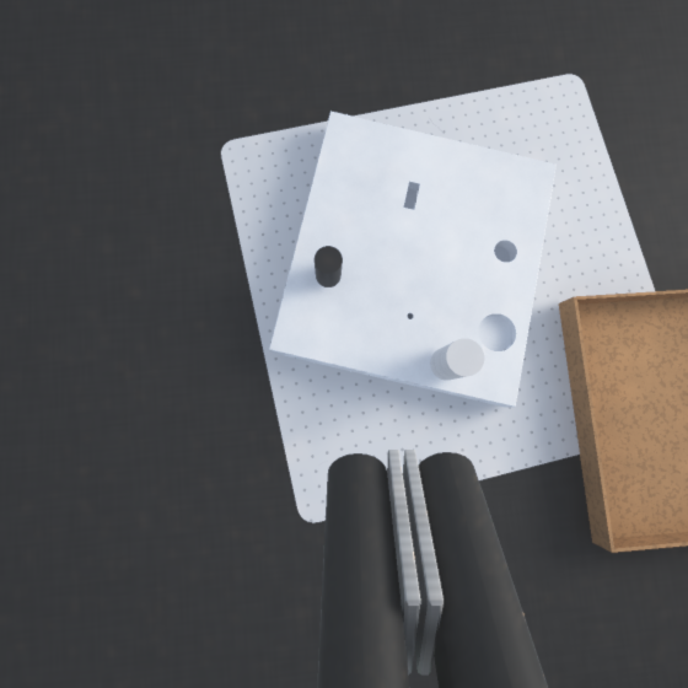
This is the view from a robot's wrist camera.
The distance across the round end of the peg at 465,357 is 0.025 m.
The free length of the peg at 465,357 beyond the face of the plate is 0.044 m.
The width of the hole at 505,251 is 0.018 m.
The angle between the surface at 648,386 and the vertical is 90 deg.
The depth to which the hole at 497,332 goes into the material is 0.007 m.
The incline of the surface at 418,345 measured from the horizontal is 0 deg.
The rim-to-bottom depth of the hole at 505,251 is 0.014 m.
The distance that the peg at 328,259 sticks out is 0.036 m.
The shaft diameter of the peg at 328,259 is 0.019 m.
